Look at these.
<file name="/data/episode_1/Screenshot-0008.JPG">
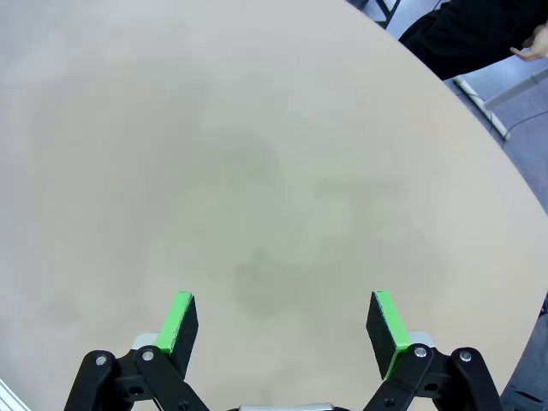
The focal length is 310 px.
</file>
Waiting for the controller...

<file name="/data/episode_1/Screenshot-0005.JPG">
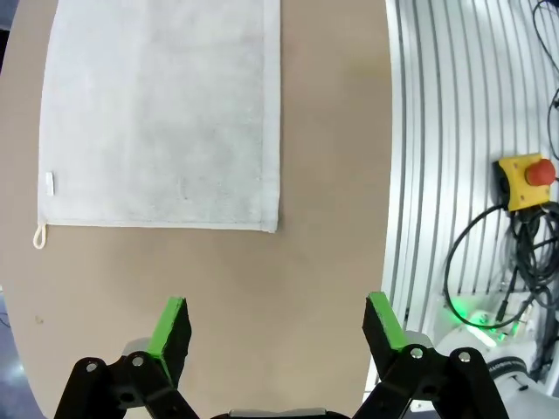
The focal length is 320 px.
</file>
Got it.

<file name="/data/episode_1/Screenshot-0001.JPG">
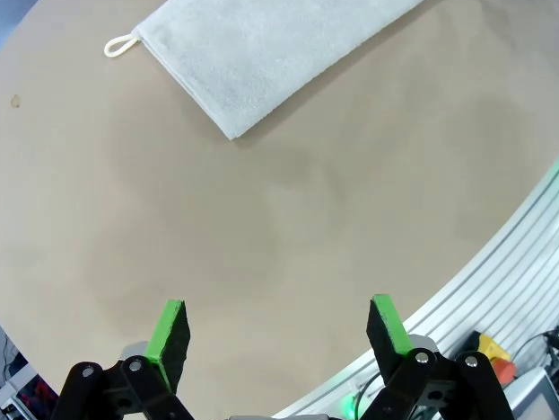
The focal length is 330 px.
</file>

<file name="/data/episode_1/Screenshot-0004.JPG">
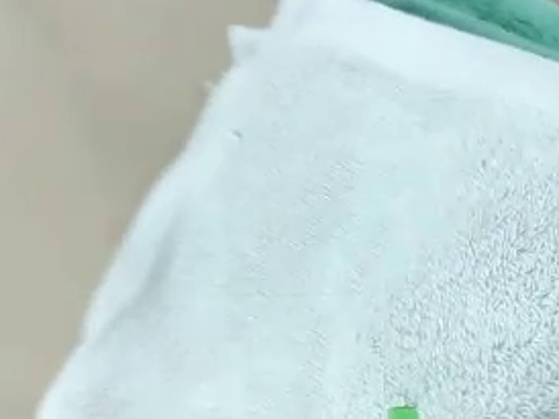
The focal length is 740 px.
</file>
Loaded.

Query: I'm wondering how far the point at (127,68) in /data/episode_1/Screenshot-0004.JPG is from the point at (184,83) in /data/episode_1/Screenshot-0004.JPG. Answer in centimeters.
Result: 3.0
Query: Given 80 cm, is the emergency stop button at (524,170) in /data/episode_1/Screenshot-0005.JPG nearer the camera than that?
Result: yes
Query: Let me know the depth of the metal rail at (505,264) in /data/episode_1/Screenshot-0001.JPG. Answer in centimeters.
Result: 45.6
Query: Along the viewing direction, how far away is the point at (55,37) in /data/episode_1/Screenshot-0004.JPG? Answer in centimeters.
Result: 32.4
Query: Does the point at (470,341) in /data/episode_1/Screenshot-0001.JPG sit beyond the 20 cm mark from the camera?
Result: yes
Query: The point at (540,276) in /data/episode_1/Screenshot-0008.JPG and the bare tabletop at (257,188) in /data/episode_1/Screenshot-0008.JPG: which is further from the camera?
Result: point at (540,276) in /data/episode_1/Screenshot-0008.JPG
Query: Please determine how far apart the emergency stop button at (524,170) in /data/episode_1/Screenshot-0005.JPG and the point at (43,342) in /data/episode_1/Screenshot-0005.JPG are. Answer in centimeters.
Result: 79.2
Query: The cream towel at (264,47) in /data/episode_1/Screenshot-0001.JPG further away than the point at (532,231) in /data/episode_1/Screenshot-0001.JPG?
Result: no
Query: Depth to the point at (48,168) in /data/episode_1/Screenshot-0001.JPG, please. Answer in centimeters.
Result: 29.7
